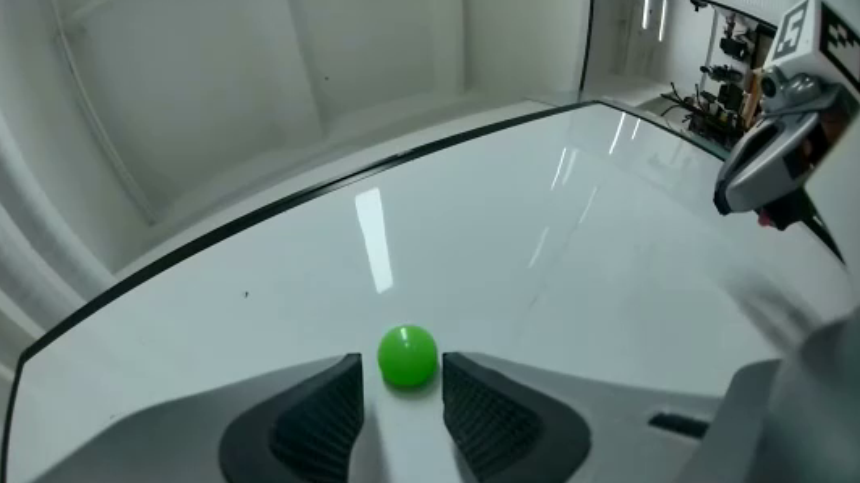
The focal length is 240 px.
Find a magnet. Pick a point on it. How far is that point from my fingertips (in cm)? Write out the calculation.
Where the fingertips would meet: pixel (424, 350), depth ~ 11.0 cm
Magnet: pixel (409, 357), depth ~ 11.2 cm
Ahead = object depth - fingertip depth = 11.2 - 11.0 = 0.2 cm
Right of the fingertips ~ -0.7 cm
Down from the fingertips ~ 0.5 cm
Distance = sqrt(ahead**2 + right**2 + down**2) = sqrt(0.2**2 + (-0.7)**2 + 0.5**2) = 0.9 cm
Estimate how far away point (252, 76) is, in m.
1.268
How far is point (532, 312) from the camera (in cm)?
13.7
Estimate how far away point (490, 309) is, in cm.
14.2
